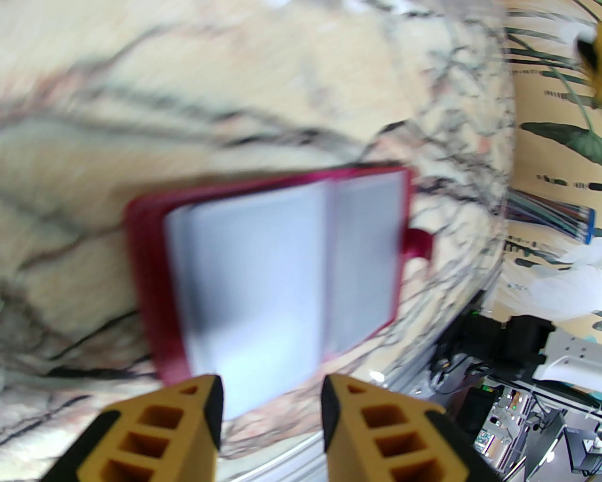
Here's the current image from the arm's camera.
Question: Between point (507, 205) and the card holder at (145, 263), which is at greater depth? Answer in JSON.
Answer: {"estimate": "point (507, 205)"}

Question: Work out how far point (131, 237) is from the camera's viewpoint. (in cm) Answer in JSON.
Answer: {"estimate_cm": 8.6}

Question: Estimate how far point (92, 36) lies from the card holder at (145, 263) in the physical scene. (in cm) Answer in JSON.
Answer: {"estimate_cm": 7.2}

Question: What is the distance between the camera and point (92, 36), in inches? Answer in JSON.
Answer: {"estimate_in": 2.6}

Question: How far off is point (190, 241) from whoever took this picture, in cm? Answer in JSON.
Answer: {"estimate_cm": 9.3}

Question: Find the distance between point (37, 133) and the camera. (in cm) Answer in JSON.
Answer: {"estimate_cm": 6.4}

